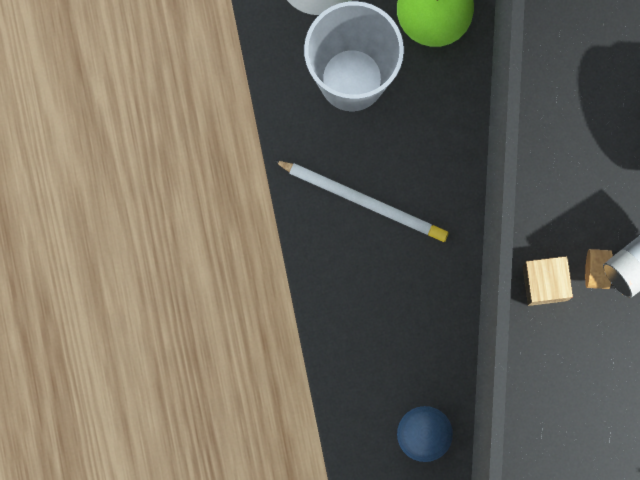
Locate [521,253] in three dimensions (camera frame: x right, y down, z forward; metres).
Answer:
(0.159, 0.011, 1.578)

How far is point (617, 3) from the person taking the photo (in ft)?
5.261

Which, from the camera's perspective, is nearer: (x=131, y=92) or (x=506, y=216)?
(x=506, y=216)

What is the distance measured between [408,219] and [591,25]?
216 mm

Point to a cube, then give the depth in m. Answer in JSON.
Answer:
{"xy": [547, 281], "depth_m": 1.543}

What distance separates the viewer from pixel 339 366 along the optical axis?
157.0 cm

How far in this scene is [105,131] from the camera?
2465mm

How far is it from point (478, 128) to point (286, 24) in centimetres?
17.5

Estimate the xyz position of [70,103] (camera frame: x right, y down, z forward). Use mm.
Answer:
(-308, -169, 2469)

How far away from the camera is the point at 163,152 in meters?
2.461

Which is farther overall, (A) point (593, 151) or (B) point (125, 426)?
(B) point (125, 426)

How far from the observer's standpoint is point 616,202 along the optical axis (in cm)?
158.3

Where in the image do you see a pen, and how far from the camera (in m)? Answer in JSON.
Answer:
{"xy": [365, 201], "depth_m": 1.578}

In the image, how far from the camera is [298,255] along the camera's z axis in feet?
5.188

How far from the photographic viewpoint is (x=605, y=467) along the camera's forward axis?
155.6 cm

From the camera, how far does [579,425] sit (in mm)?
1561

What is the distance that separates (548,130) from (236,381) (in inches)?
36.15

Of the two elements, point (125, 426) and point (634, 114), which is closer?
point (634, 114)

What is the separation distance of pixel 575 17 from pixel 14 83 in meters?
1.047
